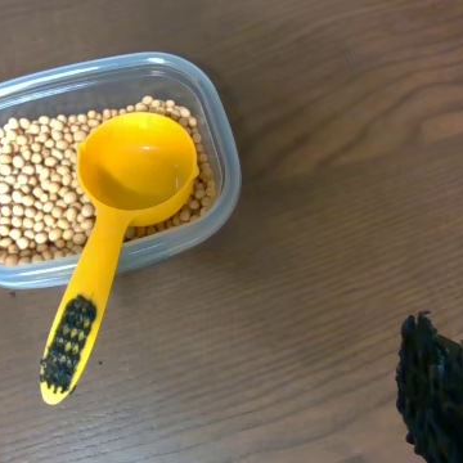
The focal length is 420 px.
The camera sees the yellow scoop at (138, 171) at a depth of twenty-four centimetres.
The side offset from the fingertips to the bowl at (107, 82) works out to four centimetres left.
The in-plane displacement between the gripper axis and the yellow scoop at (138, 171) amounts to two centimetres left and zero centimetres up.
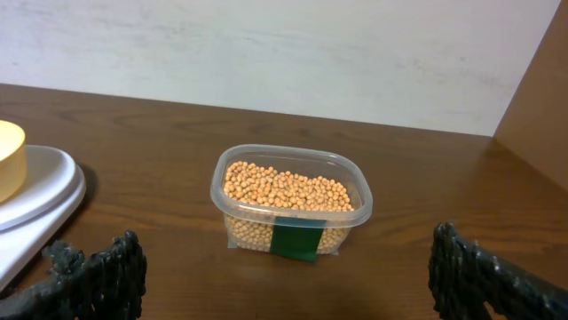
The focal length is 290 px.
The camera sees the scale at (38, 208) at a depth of twenty-seven centimetres.
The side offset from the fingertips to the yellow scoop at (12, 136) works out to twenty-six centimetres left.
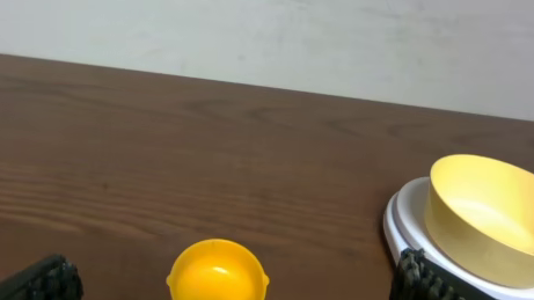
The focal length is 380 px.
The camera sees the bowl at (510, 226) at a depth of thirty-two centimetres.
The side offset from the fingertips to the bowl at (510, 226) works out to twenty-four centimetres right.
